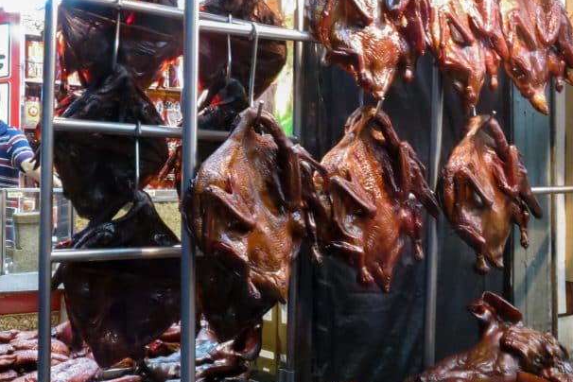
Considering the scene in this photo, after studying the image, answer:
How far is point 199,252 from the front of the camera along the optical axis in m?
1.83

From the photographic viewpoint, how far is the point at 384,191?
2111mm

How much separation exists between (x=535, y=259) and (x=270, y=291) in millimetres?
1669

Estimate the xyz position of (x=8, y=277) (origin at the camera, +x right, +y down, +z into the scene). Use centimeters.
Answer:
(-157, 49, 417)

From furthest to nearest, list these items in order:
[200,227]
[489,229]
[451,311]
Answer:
[451,311] > [489,229] > [200,227]

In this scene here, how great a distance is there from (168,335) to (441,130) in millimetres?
1214

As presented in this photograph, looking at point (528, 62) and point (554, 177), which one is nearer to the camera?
point (528, 62)

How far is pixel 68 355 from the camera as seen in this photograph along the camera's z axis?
258 centimetres

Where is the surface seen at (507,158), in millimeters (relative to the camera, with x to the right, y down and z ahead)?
(702, -105, 2385)

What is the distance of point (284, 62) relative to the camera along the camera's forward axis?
2.35 meters

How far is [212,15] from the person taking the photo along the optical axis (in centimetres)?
204

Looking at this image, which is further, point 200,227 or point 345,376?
point 345,376

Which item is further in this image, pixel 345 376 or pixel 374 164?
pixel 345 376

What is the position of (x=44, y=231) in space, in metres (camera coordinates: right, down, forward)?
(-0.58, 0.10, 1.78)

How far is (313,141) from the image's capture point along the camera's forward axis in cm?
254

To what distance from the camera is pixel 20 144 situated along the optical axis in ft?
16.0

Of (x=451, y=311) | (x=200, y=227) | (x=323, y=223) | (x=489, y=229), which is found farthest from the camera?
(x=451, y=311)

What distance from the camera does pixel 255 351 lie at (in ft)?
8.07

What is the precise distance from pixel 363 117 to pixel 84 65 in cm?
83

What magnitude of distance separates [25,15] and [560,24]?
511 centimetres

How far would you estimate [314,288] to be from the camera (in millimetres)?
2480

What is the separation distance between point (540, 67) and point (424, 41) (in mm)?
600

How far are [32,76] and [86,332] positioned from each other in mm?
4937
